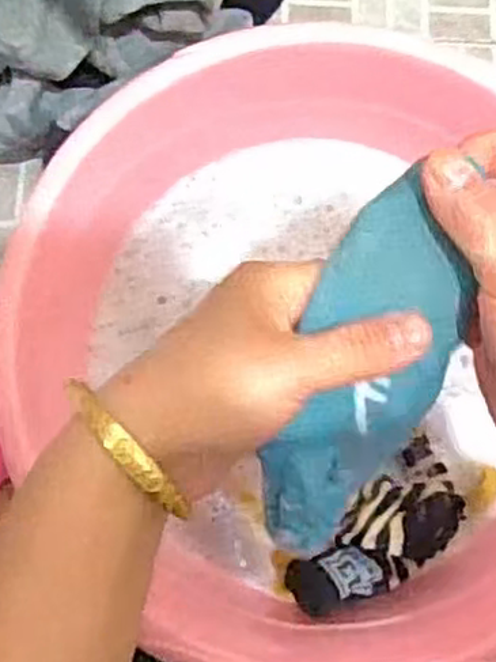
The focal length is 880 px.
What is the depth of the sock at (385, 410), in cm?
33.7
